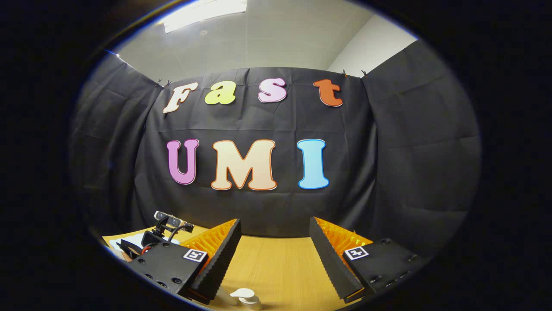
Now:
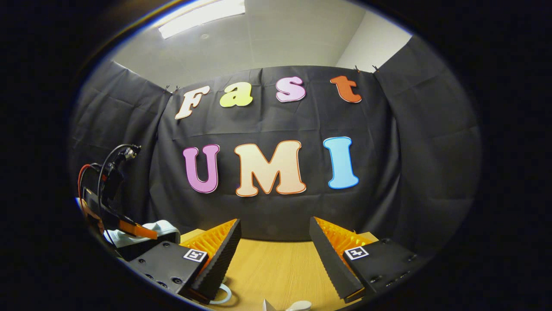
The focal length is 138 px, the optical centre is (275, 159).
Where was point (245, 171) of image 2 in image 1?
[220, 166]
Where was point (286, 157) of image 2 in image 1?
[259, 155]
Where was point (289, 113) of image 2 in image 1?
[268, 114]
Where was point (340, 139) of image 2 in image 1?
[313, 141]
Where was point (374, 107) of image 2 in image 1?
[354, 112]
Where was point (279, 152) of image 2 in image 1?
[253, 150]
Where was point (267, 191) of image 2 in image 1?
[240, 186]
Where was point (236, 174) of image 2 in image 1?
[213, 168]
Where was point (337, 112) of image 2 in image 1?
[315, 115]
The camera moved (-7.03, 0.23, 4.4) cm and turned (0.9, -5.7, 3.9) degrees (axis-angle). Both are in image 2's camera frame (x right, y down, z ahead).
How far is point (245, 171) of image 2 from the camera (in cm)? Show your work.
Same point in image 1: (220, 166)
Lens distortion: small
Corrected for the turn = (220, 166) rotated by (-0.9, 5.7, -3.9) degrees = (236, 171)
Parallax in x = 236 - 245 = -9 px, too small to triangulate
Depth ≈ 73.3 cm
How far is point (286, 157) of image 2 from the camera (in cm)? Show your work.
Same point in image 1: (259, 155)
Lens distortion: small
Corrected for the turn = (259, 155) rotated by (-0.9, 5.7, -3.9) degrees = (273, 158)
Parallax in x = 273 - 286 = -13 px
Pixels from centre = 273 - 275 = -2 px
Depth = (focal length · move right - pixels from centre · move ahead) / parallax = (138 · (-7.03) - (-2) · 4.4) / (-13) = (-970.14 - (-8.8)) / (-13) = -961.34 / (-13) = 73.9 cm
